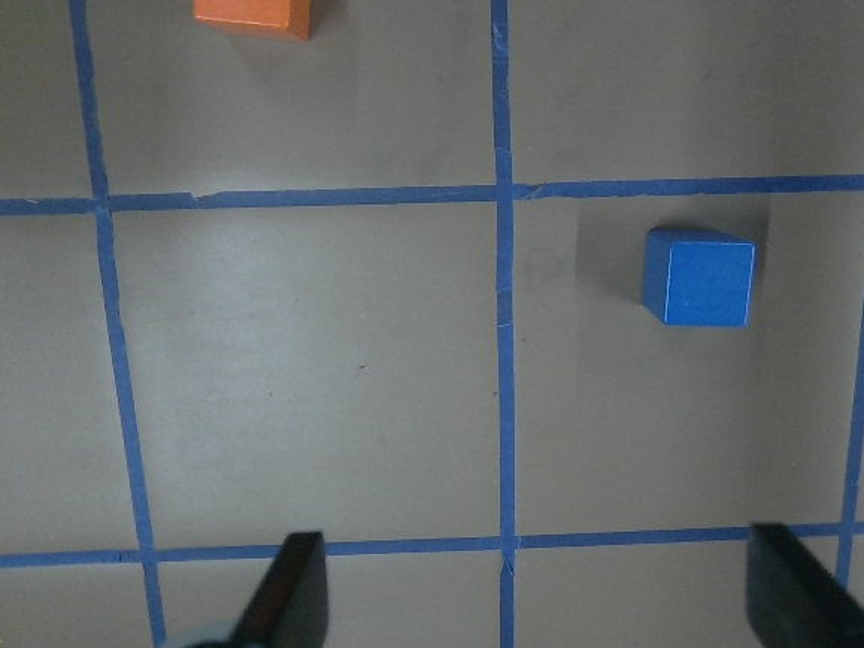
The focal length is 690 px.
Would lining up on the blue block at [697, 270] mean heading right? yes
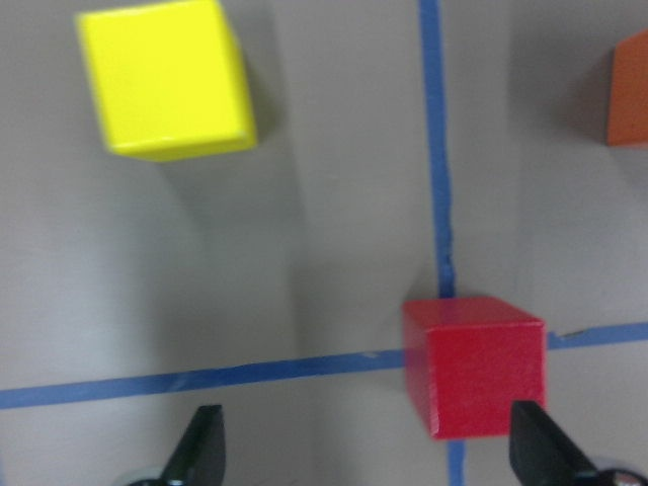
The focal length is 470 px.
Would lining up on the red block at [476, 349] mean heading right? yes
